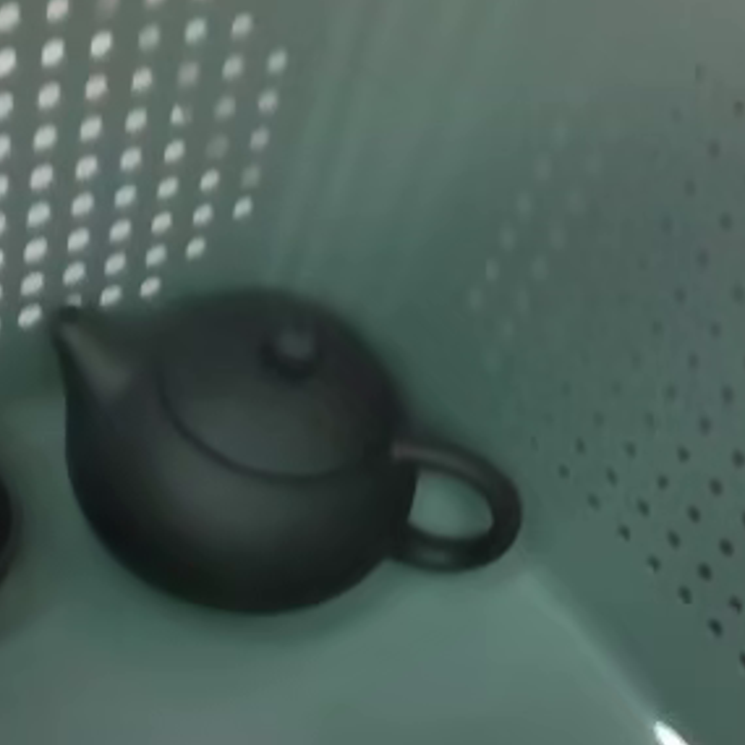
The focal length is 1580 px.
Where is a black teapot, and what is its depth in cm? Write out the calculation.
Location: (247, 463)
Edges: (273, 294), (304, 604)
Size in the image = √((304 − 273)² + (604 − 294)²) = 312 px
Actual size ≈ 6.9 cm
Distance from the camera = focal length × actual size / size in the image = 1580 × 6.9 / 312 = 34.9 cm
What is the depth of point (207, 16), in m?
0.312
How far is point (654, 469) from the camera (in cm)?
34.9
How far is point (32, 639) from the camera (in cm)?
34.8
